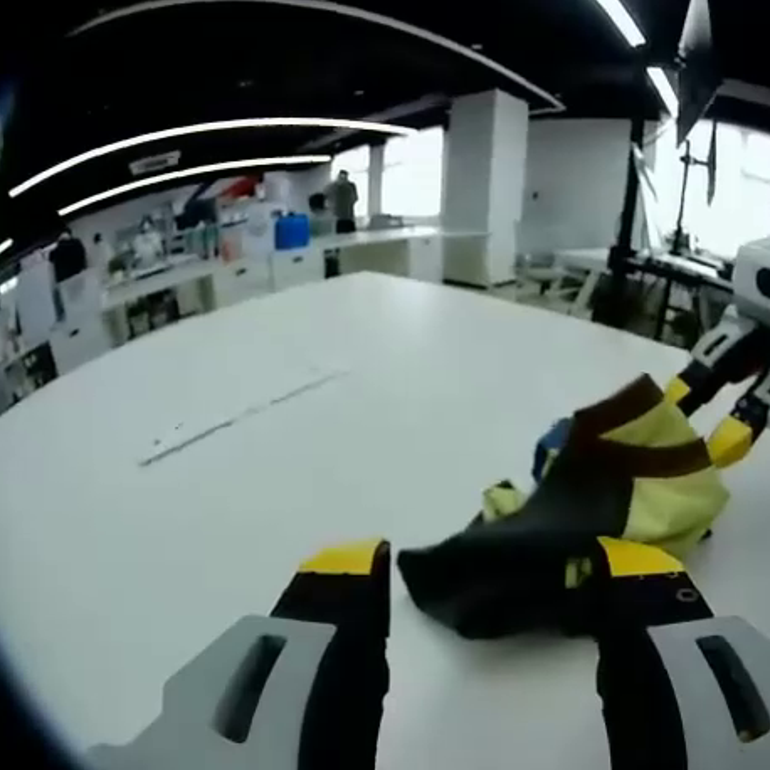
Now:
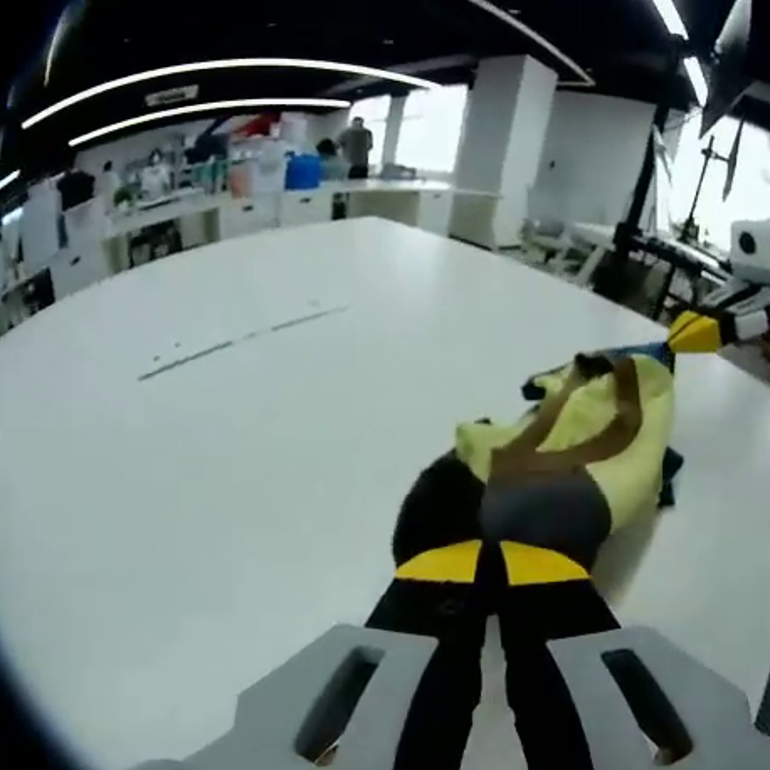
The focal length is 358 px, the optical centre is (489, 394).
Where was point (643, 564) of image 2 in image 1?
hidden
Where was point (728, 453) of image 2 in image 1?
[758, 471]
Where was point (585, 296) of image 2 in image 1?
[588, 328]
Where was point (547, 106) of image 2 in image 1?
[523, 138]
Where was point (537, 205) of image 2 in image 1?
[526, 238]
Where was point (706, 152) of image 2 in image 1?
[685, 159]
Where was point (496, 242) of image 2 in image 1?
[491, 280]
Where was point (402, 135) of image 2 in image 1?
[385, 184]
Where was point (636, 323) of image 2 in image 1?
[640, 346]
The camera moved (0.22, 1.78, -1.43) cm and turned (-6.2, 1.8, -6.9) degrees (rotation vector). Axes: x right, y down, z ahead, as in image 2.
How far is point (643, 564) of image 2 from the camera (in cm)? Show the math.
Same point in image 1: hidden, so can't triangulate
Estimated depth ~ 20.6 cm
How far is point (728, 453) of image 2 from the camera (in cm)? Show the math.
Same point in image 1: (758, 471)
Lens distortion: too large to triangulate
Estimated depth ~ 32.2 cm
